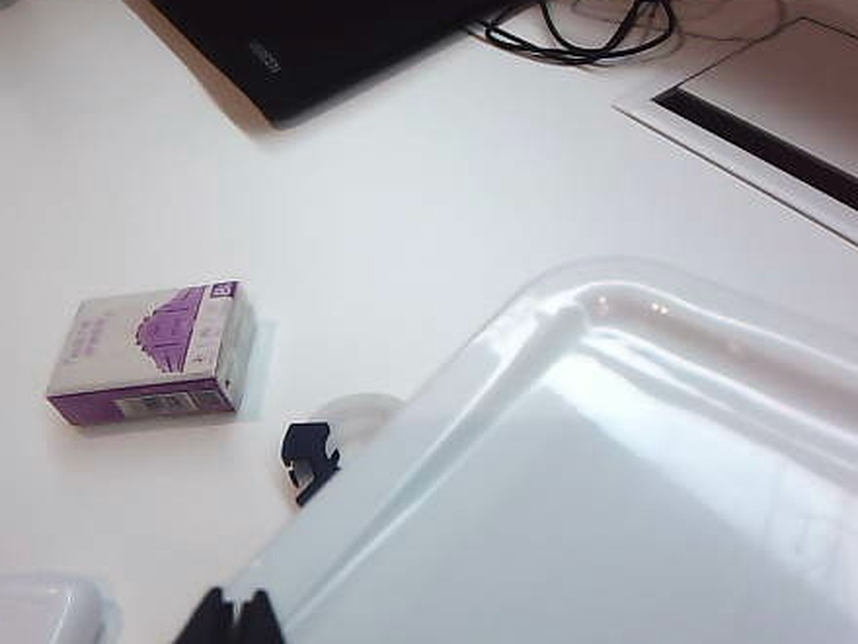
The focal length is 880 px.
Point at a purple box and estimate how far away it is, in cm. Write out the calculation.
Position in the image: (145, 354)
Opposite edges: (58, 362), (250, 344)
Size in pixels = √((250 − 58)² + (362 − 344)²) = 193 px
Real size ≈ 7.8 cm
Depth = focal length × real size / size in pixels = 880 × 7.8 / 193 = 35.6 cm
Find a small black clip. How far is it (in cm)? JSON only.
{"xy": [305, 455], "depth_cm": 31.0}
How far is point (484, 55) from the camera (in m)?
0.491
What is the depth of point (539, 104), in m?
0.445
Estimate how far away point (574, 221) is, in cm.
37.8
